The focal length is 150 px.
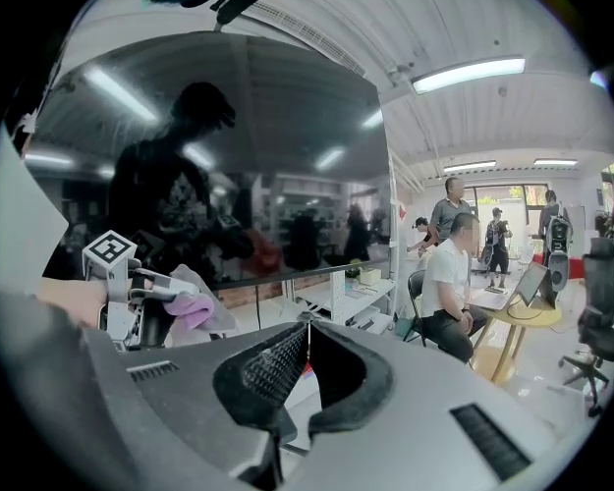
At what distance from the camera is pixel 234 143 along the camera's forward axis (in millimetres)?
245

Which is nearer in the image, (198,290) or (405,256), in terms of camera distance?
(198,290)

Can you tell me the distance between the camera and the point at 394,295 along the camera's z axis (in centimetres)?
156.7

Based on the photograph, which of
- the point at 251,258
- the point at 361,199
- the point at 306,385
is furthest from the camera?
the point at 306,385

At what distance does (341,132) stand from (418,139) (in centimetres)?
347.2

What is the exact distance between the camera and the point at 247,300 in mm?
1200

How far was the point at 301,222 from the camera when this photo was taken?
327 millimetres

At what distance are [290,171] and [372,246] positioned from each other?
327mm

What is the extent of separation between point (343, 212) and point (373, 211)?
12.9 centimetres

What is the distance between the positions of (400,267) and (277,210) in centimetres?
196.3

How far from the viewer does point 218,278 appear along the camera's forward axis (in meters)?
0.257

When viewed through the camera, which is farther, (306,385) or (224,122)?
(306,385)

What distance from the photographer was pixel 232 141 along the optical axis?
0.243m

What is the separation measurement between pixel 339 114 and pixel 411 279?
1.272 meters

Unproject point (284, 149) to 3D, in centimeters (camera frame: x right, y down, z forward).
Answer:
(-4.9, -20.9, 29.2)

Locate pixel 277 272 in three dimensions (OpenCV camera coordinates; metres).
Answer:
(-0.063, 0.058, 0.310)

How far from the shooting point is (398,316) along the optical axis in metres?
1.643

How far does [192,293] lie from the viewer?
185 mm

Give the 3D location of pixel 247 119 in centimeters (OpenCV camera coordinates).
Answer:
(-12.5, -26.5, 24.7)

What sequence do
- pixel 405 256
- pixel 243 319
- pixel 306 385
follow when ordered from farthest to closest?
1. pixel 405 256
2. pixel 243 319
3. pixel 306 385

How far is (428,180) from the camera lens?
374.4 cm

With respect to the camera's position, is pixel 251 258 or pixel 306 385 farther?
pixel 306 385

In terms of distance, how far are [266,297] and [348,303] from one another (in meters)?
0.734
